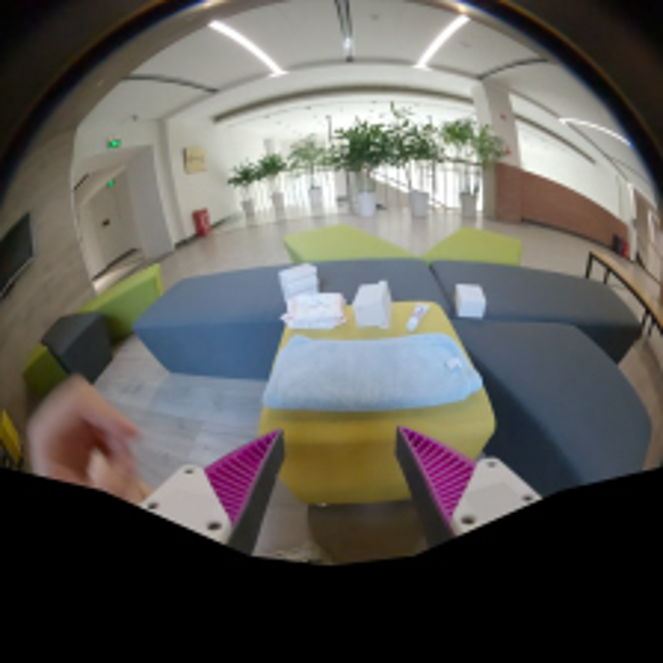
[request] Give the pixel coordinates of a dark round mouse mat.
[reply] No dark round mouse mat in view.
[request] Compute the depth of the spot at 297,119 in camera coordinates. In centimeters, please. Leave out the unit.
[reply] 514.4
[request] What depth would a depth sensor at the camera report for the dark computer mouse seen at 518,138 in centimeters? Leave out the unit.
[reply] Can't see any dark computer mouse.
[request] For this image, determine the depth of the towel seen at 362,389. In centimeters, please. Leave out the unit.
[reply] 43.1
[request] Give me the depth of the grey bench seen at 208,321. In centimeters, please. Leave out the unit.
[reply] 85.0
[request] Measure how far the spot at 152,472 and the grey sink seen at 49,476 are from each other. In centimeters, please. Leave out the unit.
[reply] Not visible.
